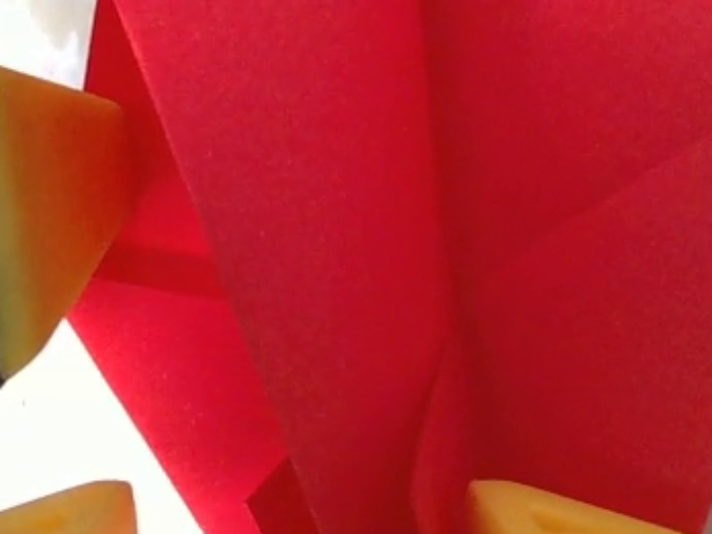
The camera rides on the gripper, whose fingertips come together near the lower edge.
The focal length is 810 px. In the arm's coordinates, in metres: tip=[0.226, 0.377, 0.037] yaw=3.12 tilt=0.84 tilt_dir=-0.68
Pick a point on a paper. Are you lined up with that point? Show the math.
Paper: at (543, 23)
Where the gripper would land if it went straight down: (305, 518)
Gap right in the image ≈ 0.021 m
Gap up in the image ≈ 0.058 m
Image right, in the arm's axes = (cos(yaw), sin(yaw)) = (cos(3.12), sin(3.12)) = (-1.000, 0.022)
Image up, in the arm's axes = (-sin(yaw), cos(yaw)) = (-0.022, -1.000)
Move = gap right * image right + gap up * image up = 0.021 * (-1.000, 0.022) + 0.058 * (-0.022, -1.000) = (-0.022, -0.058) m
Target = tip + move = (0.226, 0.377) + (-0.022, -0.058) = (0.204, 0.319) m
Distance to move = sqrt((-0.022)^2 + (-0.058)^2) = 0.062 m
Lined up (within 0.02 m)? 0.062 >= 0.02, so no
